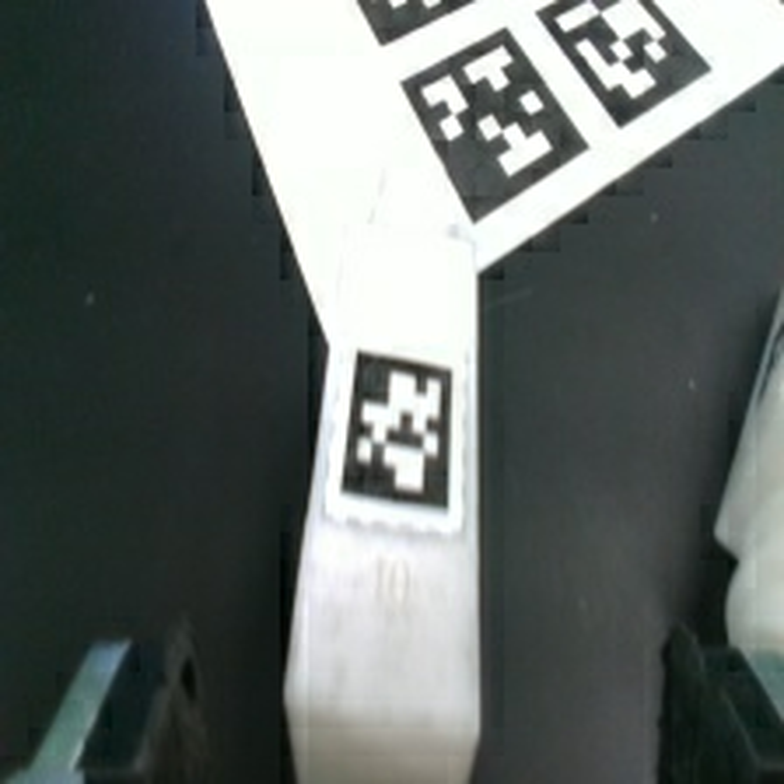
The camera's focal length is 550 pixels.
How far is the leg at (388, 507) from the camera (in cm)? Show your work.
Actual size ≈ 2.9 cm
Edges: (313, 507), (477, 507)
Apparent size = 477 - 313 = 164 px
Depth = focal length × actual size / apparent size = 550 × 2.9 / 164 = 9.7 cm
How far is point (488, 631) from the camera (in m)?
0.12
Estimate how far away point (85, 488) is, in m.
0.13
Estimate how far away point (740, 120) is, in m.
0.20
